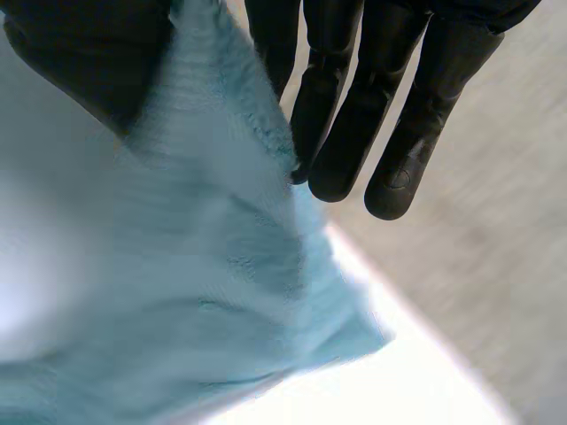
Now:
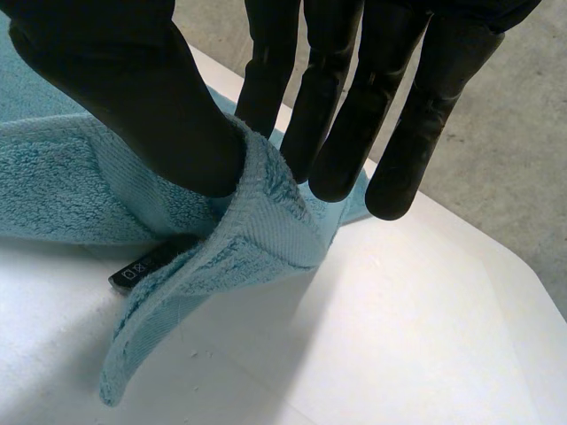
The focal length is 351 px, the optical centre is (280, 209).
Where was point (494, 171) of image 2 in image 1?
[485, 322]
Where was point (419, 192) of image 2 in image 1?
[402, 324]
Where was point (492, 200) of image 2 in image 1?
[477, 353]
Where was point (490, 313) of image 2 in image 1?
out of view
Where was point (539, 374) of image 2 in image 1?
out of view
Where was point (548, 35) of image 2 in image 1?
[557, 203]
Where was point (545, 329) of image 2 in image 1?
out of view
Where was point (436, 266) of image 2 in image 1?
out of view
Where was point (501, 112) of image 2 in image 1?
[501, 264]
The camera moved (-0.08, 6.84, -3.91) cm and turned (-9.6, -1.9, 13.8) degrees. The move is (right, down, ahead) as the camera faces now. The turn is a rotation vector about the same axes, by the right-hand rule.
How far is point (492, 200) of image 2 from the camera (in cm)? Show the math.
Same point in image 1: (477, 353)
Lens distortion: small
Without the rotation = (477, 353) rotated by (9.6, 1.9, -13.8) degrees = (505, 241)
Shift in y = 241 - 200 = 41 px
Pixels from centre = 241 - 209 = 32 px
Depth = (focal length * move down - pixels from centre * move ahead) / shift = (351 * 6.84 - 32 * (-3.91)) / 41 = (2400.84 - (-125.12)) / 41 = 2525.96 / 41 = 61.6 cm
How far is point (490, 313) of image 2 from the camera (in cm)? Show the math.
Same point in image 1: out of view, so can't triangulate
Estimated depth: about 36.4 cm
